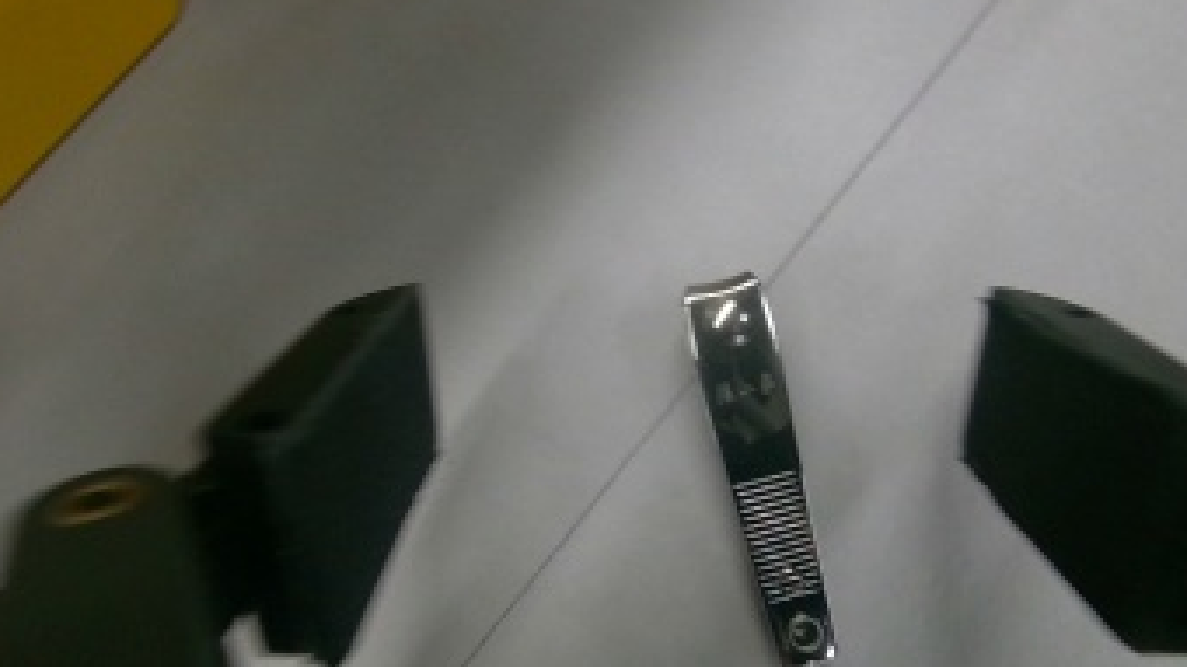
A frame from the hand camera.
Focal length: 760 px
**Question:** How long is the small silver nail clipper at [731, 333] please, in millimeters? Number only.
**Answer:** 57

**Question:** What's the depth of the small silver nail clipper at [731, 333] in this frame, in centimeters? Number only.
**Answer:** 11

